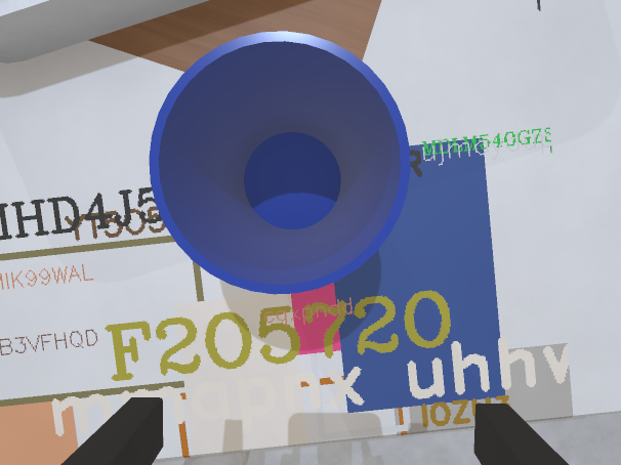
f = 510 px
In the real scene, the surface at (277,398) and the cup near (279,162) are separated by 12.8 centimetres, point to point.
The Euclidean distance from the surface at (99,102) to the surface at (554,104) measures 23.9 centimetres.
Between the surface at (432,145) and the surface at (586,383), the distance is 15.4 centimetres.
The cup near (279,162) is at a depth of 26.6 centimetres.
